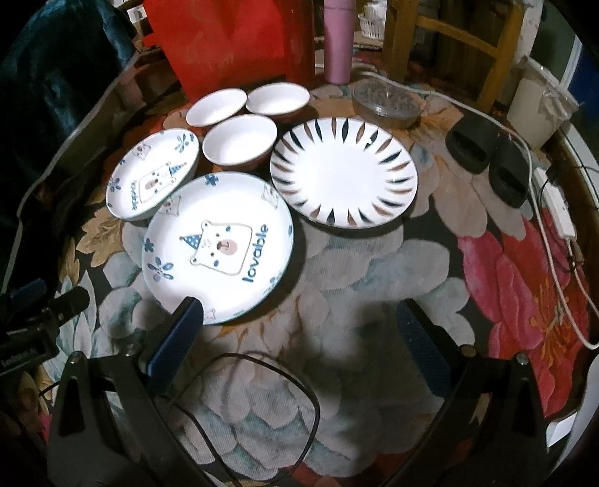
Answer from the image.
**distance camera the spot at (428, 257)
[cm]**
The spot at (428, 257) sits about 25.1 cm away.

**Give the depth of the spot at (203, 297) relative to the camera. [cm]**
I'd say 23.7 cm.

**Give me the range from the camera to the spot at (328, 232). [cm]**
Looks like 27.3 cm.

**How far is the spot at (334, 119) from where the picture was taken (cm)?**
It's roughly 32.3 cm from the lens.

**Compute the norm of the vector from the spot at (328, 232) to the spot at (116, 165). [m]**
Just about 0.462 m.

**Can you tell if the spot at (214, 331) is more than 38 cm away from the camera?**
Nope

